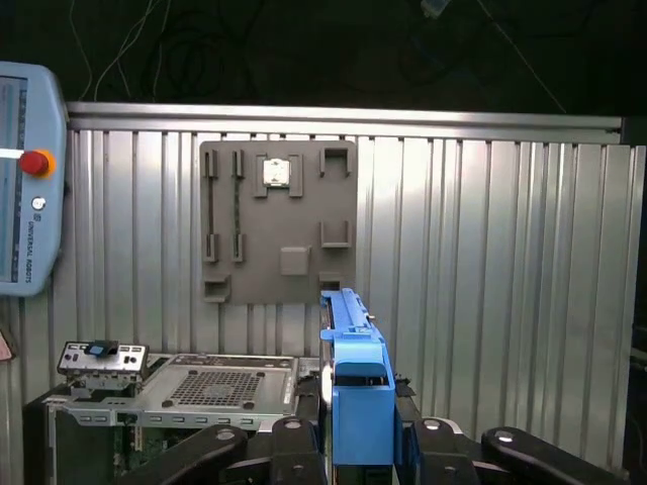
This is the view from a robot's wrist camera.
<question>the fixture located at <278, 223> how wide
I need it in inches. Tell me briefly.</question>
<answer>Best guess: 8.0 inches.</answer>
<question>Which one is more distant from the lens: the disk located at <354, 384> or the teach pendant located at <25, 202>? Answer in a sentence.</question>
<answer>The teach pendant, it's more distant.</answer>
